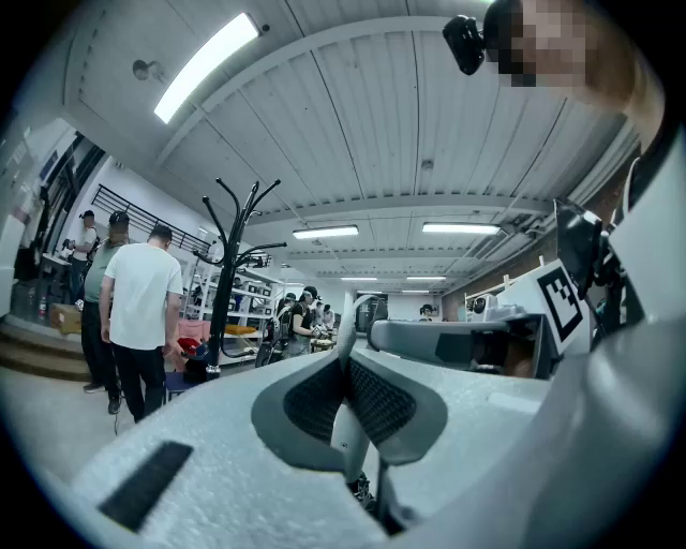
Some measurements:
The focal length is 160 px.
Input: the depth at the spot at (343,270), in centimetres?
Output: 426.9 centimetres
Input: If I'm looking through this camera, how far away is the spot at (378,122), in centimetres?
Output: 116.4 centimetres
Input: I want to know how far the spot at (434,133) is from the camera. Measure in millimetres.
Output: 1153 millimetres
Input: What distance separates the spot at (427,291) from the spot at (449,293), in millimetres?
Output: 825 millimetres
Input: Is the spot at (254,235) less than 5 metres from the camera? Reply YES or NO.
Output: YES
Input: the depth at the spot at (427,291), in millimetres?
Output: 4161 millimetres
